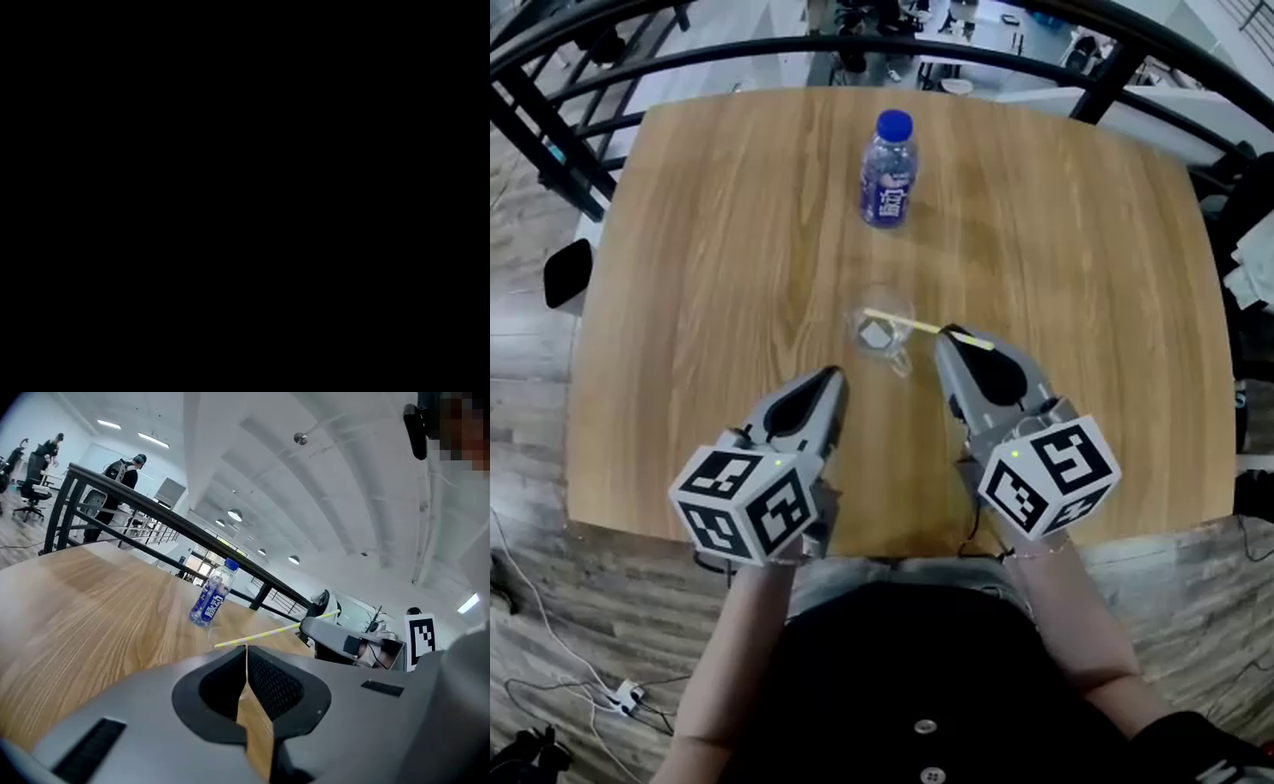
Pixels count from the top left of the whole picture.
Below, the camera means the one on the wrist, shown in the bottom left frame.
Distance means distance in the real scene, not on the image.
The straight-line distance between point [263, 511] and point [336, 479] is 3.11 m.
Judging by eye, point [137, 647] is 0.19 m from the camera.
The distance separating point [158, 544] and point [194, 618] is roughly 4.52 m.
The distance of point [137, 647] from point [241, 506] is about 6.07 m.
The camera's distance to point [158, 544] comes out to 3.65 m.
Looking at point [321, 515] and point [263, 511], the camera sits closer to point [321, 515].
From the viewpoint of this photo, point [336, 479] is 2.00 m away.
The distance between the lens and point [241, 506] is 5.04 m.
